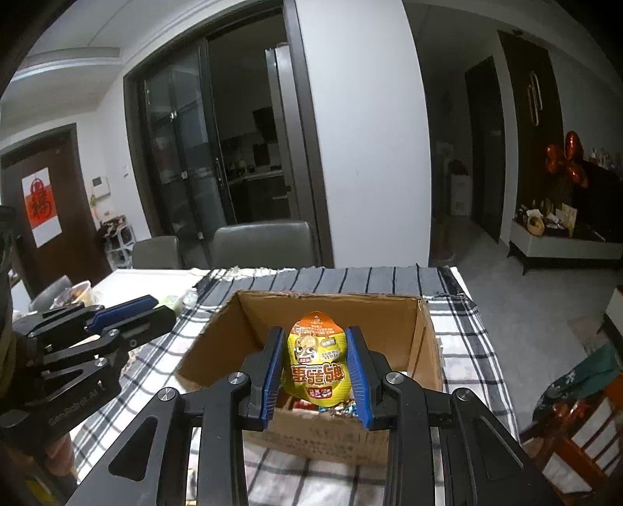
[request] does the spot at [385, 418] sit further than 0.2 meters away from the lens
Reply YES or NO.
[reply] NO
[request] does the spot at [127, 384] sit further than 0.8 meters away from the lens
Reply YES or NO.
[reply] NO
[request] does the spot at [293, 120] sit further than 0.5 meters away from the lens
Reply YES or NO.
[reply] YES
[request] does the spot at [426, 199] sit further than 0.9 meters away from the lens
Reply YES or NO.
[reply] YES
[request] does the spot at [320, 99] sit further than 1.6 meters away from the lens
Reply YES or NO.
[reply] NO
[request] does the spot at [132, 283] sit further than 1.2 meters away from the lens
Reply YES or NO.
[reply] NO
